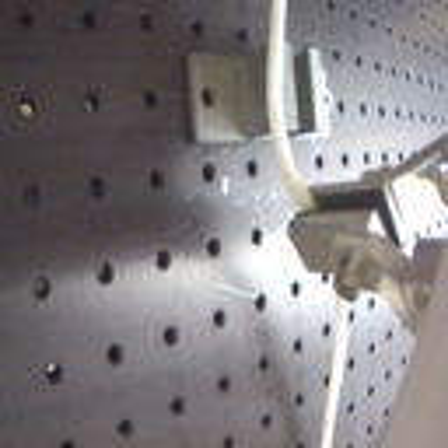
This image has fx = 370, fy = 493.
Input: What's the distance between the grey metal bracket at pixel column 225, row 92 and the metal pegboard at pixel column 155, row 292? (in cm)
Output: Roughly 7.1 cm.
